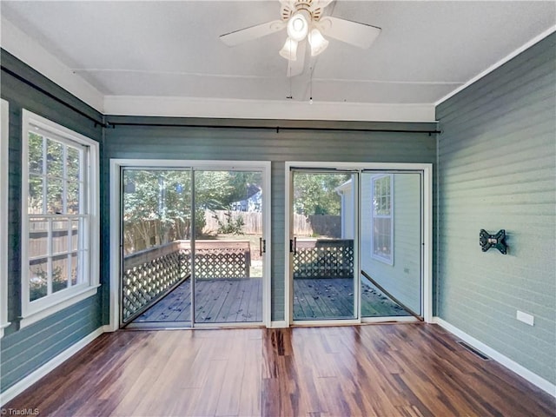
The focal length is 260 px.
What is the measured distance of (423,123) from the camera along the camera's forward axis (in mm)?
3617

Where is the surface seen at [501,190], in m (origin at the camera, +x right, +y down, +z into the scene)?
(2.24, -0.18, 2.65)

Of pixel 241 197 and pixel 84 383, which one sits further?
pixel 241 197

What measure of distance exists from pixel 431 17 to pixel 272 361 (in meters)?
3.27

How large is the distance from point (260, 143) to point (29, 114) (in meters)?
2.25

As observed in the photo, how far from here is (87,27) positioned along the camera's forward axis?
2.13 m

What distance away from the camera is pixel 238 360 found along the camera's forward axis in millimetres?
2666

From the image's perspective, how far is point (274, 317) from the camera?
345 centimetres

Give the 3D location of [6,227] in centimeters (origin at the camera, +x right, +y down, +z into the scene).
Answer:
(-214, 15, 209)

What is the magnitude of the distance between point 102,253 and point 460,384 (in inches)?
159

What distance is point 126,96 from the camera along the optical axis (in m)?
3.37

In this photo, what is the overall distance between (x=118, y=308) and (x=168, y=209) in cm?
140

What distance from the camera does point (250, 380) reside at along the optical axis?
2.33 meters

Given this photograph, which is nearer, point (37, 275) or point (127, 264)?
point (37, 275)

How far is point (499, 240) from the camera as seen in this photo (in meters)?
2.61

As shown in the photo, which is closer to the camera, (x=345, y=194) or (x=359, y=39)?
(x=359, y=39)

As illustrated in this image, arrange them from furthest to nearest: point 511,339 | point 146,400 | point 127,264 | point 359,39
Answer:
point 127,264 > point 511,339 > point 146,400 > point 359,39

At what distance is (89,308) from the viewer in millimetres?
3102

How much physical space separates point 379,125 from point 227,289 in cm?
302

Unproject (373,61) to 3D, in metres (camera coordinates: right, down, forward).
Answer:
(0.94, -1.45, 2.60)

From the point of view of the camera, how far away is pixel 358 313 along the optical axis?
3.57 m

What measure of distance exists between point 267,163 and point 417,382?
9.03 ft

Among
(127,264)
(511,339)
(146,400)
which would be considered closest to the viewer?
(146,400)
